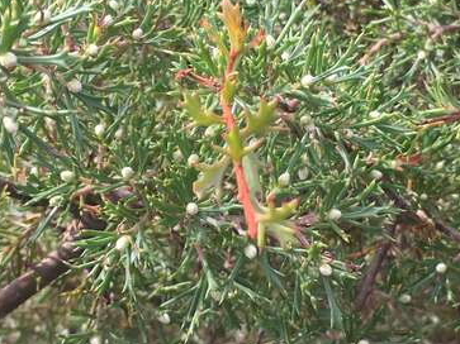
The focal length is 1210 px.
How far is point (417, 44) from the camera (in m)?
0.720
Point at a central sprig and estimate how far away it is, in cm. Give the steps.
Location: (237, 134)
Endpoints: (222, 3), (262, 245)
Size in the image = sqrt((262 - 222)^2 + (245 - 3)^2) = 245 px
True size ≈ 9.1 cm
Depth = focal length * true size / size in the image = 1210 * 9.1 / 245 = 44.9 cm
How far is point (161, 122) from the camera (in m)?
0.644
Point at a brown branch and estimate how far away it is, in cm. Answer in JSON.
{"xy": [32, 278], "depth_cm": 67.3}
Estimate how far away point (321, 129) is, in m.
0.589
